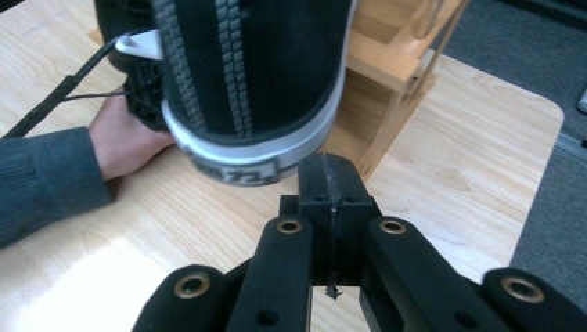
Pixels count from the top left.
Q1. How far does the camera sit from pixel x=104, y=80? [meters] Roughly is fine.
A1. 0.42 meters

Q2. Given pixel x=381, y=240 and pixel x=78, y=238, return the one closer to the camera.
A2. pixel x=381, y=240

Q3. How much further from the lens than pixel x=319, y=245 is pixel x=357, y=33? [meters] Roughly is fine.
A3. 0.10 meters

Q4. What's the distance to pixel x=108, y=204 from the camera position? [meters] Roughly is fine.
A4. 0.33 meters

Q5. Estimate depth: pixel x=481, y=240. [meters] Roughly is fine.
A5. 0.31 meters

